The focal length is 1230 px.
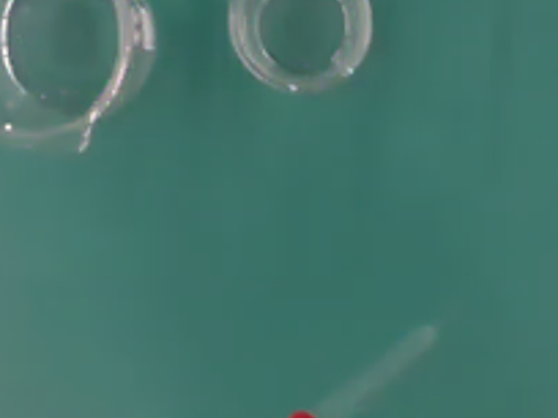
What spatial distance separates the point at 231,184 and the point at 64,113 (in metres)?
0.087

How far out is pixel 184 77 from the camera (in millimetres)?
586

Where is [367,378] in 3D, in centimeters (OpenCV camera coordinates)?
(4.3, 8.1, 60.0)

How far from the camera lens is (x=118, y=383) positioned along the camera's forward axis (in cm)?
60.6

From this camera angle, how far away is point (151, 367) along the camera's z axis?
60.4cm

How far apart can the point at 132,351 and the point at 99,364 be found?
0.057 feet

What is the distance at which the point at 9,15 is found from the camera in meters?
0.584

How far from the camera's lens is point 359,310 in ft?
1.955

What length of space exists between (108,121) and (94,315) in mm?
94

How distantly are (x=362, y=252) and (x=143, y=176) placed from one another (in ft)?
0.365

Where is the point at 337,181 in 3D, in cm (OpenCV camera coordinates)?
(2.8, -1.3, 58.9)

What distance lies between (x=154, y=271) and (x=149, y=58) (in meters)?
0.103

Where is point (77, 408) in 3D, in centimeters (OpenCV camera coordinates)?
(-9.8, 9.7, 60.8)

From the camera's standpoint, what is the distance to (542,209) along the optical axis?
586 millimetres

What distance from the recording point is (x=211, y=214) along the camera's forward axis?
1.946ft

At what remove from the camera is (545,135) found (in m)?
0.582

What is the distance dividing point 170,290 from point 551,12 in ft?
0.735

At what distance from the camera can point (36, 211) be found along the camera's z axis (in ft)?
1.957
